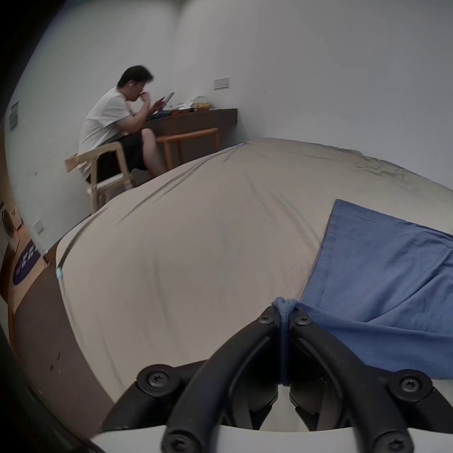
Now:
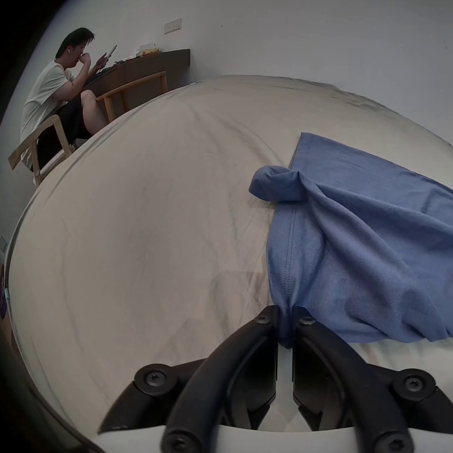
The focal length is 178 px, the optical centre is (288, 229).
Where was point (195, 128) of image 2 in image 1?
[253, 198]
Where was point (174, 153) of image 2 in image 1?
[242, 217]
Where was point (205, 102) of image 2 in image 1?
[256, 172]
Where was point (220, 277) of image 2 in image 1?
[276, 293]
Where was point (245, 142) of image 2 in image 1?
[289, 215]
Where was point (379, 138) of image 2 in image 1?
[388, 207]
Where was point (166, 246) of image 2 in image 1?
[245, 275]
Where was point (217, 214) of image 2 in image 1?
[274, 261]
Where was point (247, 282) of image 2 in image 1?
[289, 297]
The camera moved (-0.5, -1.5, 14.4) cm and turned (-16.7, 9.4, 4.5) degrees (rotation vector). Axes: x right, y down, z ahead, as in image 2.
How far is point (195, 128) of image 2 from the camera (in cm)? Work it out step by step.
Same point in image 1: (253, 198)
Lens distortion: too large to triangulate
Depth: about 27.8 cm
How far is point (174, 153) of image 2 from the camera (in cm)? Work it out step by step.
Same point in image 1: (242, 217)
Lens distortion: too large to triangulate
Depth: about 22.3 cm
